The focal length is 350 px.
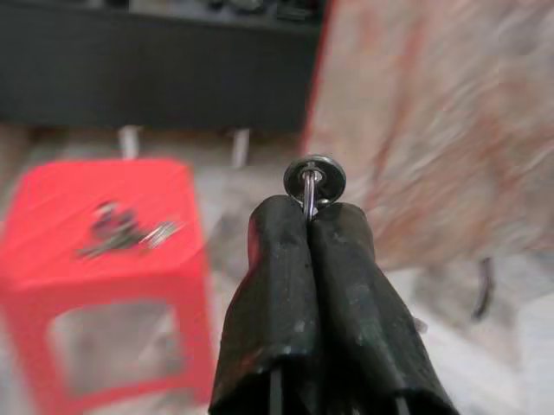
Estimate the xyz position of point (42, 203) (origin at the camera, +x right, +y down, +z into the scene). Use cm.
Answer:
(-35.9, -0.3, 52.1)

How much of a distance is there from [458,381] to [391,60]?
846 mm

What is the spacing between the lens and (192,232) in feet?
1.742

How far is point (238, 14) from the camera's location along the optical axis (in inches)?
41.51

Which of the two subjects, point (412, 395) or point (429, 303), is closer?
point (412, 395)

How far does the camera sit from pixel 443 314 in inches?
42.20

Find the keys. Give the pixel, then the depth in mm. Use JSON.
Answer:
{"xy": [120, 233], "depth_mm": 494}

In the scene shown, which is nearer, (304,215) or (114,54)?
(304,215)

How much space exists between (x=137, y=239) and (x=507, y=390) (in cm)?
100.5

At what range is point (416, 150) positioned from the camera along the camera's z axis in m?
0.613

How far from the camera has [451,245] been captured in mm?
850

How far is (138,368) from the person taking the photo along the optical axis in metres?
0.809

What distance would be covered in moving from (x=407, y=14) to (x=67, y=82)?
94.4cm

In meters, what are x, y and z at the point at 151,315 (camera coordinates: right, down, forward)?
(-0.337, 0.286, 0.903)

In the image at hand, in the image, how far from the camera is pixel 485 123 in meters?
0.618

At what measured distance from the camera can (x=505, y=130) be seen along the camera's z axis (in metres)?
0.645

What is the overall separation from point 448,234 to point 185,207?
60.5 cm
